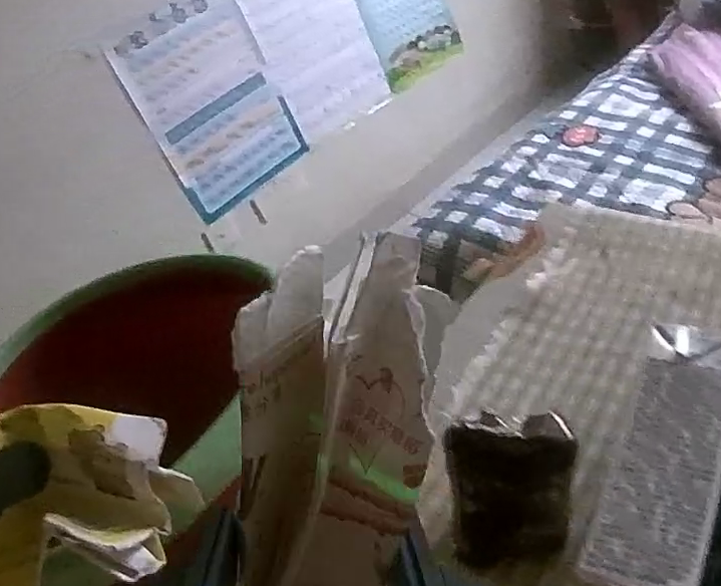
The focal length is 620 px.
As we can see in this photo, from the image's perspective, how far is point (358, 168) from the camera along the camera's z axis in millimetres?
1965

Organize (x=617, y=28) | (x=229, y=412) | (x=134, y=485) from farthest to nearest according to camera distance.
1. (x=617, y=28)
2. (x=229, y=412)
3. (x=134, y=485)

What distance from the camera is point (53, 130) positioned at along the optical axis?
132.0 cm

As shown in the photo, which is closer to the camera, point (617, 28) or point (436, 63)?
point (436, 63)

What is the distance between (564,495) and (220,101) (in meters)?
1.580

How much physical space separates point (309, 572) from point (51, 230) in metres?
1.493

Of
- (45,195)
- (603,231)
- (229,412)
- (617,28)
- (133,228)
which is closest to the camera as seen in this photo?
(229,412)

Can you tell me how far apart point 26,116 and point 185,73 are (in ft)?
1.418

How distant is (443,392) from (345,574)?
0.683 feet

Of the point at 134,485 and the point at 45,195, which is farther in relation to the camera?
the point at 45,195

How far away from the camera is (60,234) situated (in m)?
1.392

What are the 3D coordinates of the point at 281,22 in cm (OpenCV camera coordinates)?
(-21.3, -78.9, 165.8)

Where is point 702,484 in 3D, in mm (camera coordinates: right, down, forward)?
(108, 55, 164)

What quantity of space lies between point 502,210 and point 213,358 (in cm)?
70.8

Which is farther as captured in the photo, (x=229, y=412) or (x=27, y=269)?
(x=27, y=269)

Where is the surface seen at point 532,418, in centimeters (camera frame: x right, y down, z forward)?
(6.7, 4.7, 22.7)

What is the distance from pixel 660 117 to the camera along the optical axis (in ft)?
3.666

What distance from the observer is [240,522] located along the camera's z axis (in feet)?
0.337

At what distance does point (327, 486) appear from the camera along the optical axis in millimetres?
97

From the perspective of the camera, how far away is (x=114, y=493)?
6.85 inches

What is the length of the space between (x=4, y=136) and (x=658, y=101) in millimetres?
1458

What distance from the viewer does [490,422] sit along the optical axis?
233 mm

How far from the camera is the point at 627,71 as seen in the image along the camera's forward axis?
1.325 meters
